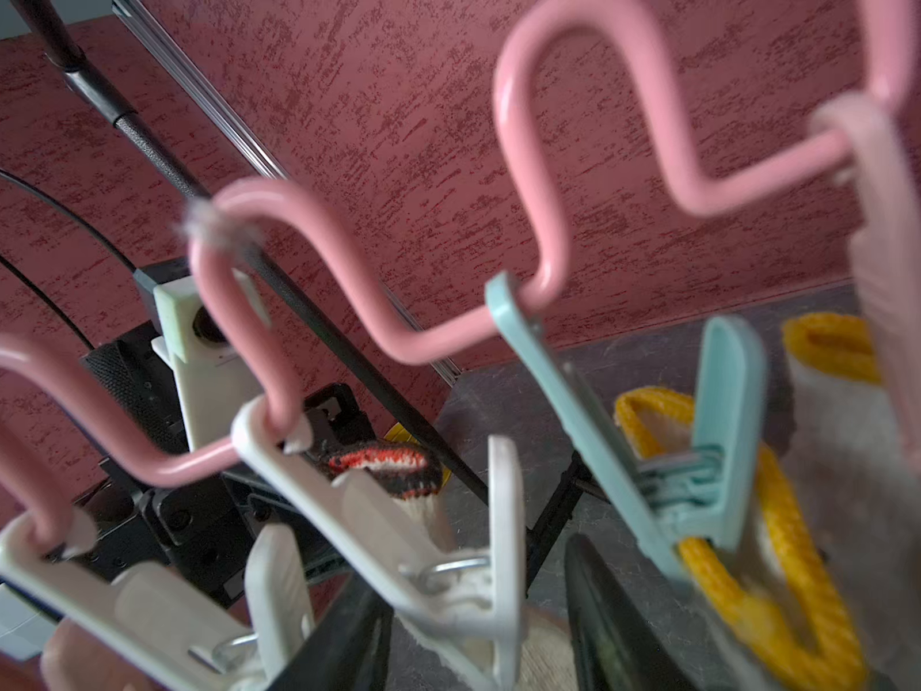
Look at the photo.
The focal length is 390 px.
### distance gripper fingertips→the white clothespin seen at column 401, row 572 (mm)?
21 mm

